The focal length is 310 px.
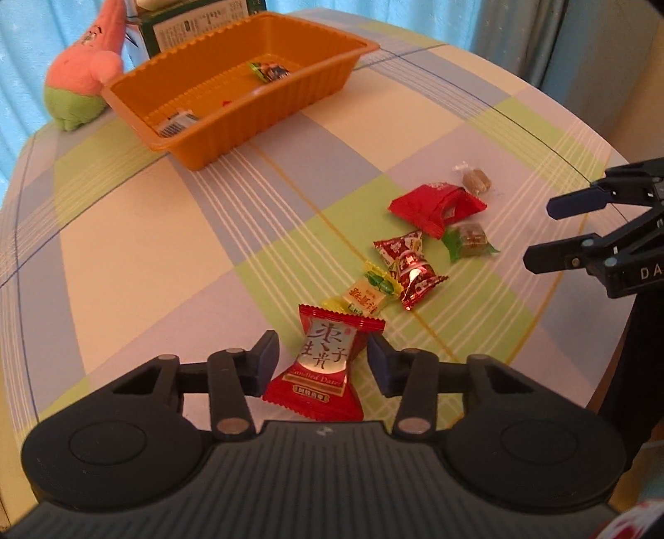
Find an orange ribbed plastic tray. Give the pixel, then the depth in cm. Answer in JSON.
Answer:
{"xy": [266, 120], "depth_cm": 27.7}

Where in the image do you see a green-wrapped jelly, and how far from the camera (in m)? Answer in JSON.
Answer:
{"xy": [469, 241], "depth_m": 0.198}

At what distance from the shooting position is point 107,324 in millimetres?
188

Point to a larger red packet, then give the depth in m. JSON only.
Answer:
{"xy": [436, 205], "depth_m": 0.203}

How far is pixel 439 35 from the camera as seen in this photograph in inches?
30.38

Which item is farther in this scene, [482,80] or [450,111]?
[482,80]

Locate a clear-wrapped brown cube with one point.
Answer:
[475, 178]

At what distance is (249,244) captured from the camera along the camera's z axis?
221mm

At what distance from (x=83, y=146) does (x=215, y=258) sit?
1.049 feet

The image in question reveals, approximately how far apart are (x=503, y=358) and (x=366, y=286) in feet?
0.339

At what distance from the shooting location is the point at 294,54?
0.357m

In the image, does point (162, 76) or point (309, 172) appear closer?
point (309, 172)

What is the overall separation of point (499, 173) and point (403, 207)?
0.126 metres

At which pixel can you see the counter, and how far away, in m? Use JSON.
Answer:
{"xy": [145, 249], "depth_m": 0.221}

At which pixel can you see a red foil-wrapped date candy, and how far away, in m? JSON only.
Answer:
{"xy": [326, 365], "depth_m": 0.142}

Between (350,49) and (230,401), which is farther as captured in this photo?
(350,49)

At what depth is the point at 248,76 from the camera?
349 mm

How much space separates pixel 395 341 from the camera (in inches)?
7.12

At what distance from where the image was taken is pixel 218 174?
26.1cm

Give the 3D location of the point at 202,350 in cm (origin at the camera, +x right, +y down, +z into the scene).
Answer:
(-7.7, 5.6, 18.0)

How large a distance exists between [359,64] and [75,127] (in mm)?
457

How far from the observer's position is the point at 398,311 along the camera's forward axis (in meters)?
0.190

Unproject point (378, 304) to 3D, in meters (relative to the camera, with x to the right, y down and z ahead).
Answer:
(0.032, 0.025, 0.182)
